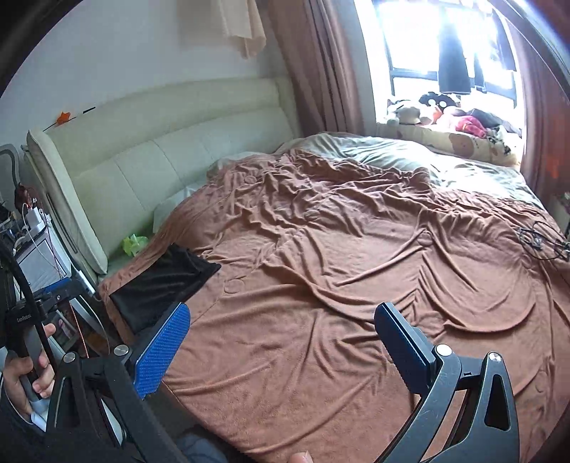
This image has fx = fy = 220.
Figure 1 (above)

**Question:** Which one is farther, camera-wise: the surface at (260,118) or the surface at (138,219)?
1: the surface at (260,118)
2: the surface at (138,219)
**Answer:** 1

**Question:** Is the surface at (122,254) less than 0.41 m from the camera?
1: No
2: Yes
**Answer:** 1

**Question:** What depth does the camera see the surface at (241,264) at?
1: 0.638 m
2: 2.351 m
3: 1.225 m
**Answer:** 1

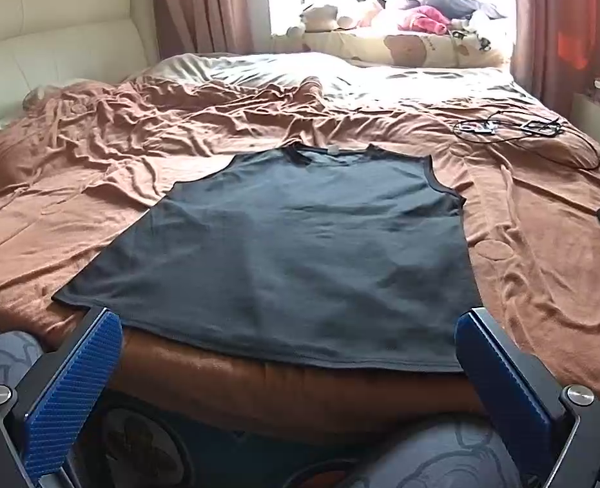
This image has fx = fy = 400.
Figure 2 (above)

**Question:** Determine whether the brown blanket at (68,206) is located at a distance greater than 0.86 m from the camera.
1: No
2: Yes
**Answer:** 1

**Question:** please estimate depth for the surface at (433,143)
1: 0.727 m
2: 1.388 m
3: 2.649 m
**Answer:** 1

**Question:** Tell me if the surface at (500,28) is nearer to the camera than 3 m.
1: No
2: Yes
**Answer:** 2

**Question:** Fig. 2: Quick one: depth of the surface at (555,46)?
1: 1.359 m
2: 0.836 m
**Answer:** 1

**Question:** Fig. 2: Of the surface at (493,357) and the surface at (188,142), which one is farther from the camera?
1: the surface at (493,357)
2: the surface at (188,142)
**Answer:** 2

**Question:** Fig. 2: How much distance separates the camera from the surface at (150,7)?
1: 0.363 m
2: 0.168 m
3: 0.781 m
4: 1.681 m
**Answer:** 4

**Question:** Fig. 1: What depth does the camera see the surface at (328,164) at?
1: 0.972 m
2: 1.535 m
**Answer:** 1

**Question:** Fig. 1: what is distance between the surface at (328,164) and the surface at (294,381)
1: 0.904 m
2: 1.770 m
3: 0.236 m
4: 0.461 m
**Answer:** 1

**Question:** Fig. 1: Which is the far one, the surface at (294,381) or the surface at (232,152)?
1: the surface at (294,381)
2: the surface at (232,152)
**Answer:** 2

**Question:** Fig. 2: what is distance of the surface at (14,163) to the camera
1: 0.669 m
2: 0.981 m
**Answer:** 1

